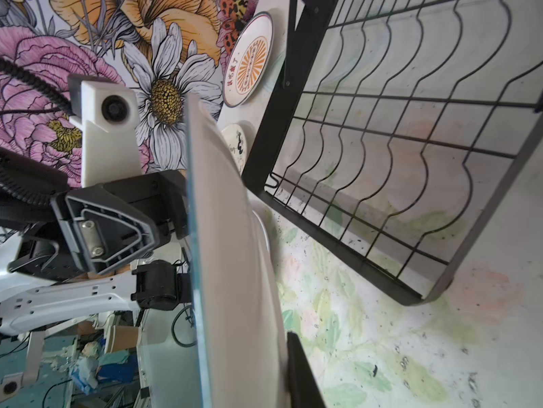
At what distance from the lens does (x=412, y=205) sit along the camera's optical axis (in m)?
0.234

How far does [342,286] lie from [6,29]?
731 mm

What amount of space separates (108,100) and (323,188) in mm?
255

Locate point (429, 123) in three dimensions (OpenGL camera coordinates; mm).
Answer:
(158, 75, -231)

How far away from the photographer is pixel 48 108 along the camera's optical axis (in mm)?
521

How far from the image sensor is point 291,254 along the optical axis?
1.169 feet

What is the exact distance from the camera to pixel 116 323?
1185mm

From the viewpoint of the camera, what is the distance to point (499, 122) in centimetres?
19.3

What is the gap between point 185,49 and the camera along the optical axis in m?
0.609

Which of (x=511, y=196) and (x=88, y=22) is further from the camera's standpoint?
(x=88, y=22)

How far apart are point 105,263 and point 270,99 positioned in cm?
28.1

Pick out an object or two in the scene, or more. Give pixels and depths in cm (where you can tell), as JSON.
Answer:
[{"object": "rack", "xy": [412, 159], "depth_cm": 23.9}, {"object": "plate", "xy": [232, 247]}]

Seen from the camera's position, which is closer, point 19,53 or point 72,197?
point 72,197

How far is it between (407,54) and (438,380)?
308 mm

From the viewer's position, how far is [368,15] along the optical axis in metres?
0.312

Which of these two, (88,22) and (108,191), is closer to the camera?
(108,191)

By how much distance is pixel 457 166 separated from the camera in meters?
0.210

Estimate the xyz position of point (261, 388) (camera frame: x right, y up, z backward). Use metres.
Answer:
(-0.003, -0.046, -0.058)
